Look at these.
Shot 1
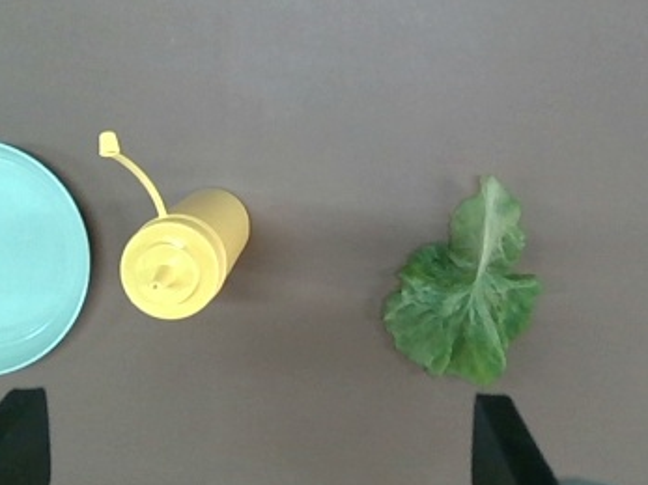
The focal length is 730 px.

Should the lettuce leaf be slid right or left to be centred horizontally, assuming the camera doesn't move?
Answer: left
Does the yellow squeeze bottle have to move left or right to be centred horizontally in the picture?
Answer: right
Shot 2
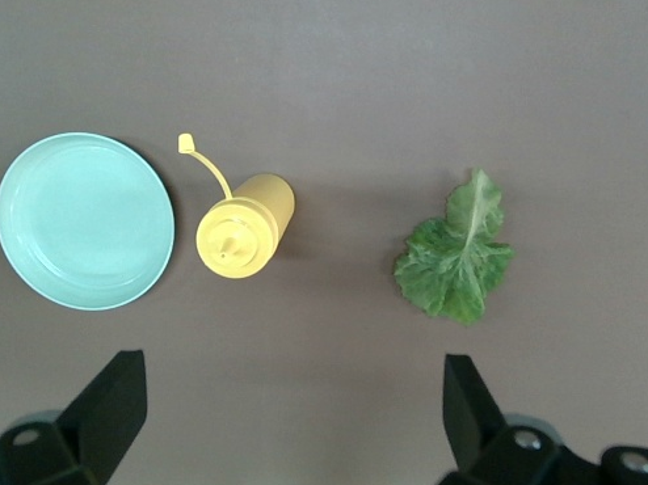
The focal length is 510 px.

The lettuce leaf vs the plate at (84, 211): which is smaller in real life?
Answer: the lettuce leaf
